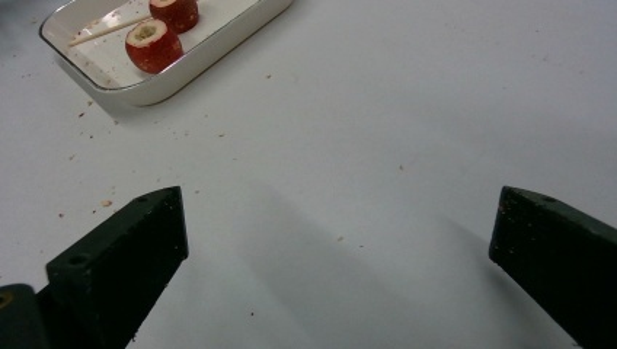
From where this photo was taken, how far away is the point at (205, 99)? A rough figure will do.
7 in
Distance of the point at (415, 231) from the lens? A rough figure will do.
4 in
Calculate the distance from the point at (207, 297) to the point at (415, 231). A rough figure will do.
3 in
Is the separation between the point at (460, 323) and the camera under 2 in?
no
